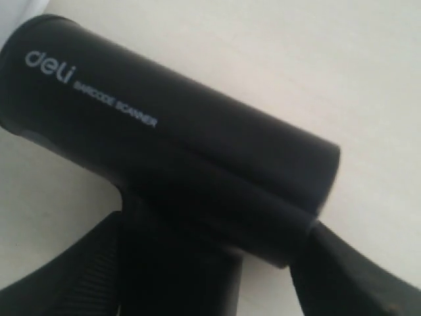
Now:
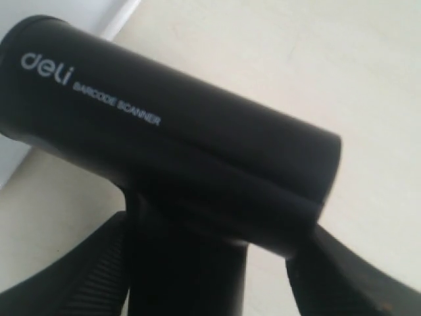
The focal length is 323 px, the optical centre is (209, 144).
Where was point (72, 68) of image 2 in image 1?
moved
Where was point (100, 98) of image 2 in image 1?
moved
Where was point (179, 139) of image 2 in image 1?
moved
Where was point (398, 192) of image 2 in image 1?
out of view
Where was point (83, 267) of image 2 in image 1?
on the gripper
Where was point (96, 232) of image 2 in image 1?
on the gripper
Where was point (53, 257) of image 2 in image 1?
[13, 258]
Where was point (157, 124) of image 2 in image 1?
moved
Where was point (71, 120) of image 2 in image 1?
moved
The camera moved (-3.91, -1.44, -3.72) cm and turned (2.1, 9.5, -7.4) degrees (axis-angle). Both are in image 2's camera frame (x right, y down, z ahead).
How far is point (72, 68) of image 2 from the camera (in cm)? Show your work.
In image 1: it moved, so can't triangulate
Depth ≈ 9.5 cm
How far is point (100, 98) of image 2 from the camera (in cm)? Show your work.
In image 1: it moved, so can't triangulate
Depth ≈ 9.3 cm
